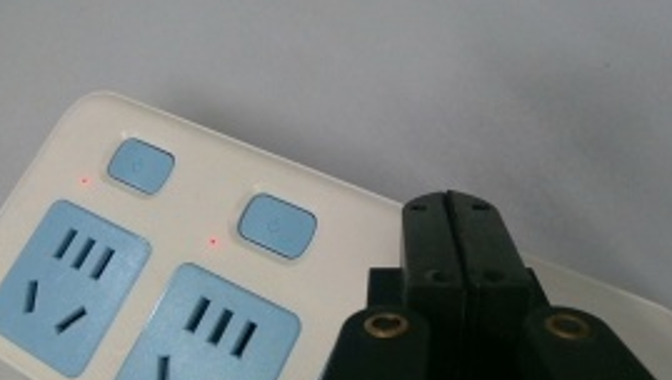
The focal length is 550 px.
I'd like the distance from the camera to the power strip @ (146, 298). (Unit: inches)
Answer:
That's 5.1 inches.
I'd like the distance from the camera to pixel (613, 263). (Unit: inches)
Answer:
That's 5.0 inches.
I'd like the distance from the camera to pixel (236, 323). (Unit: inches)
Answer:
That's 4.7 inches.
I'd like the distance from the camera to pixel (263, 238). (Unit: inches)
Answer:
That's 4.9 inches.
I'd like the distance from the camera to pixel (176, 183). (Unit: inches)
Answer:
That's 5.4 inches.
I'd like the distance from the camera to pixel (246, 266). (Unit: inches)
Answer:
That's 4.9 inches.
